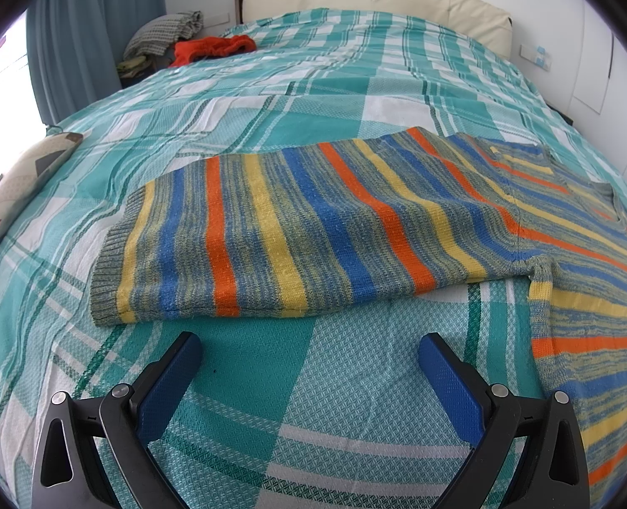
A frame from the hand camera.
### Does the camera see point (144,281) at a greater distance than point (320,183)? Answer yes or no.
no

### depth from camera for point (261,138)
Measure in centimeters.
18 centimetres

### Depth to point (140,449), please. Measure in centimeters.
4 centimetres

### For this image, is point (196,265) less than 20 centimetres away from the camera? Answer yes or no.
yes

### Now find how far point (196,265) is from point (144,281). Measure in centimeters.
3 centimetres

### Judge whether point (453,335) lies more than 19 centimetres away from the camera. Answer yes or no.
no

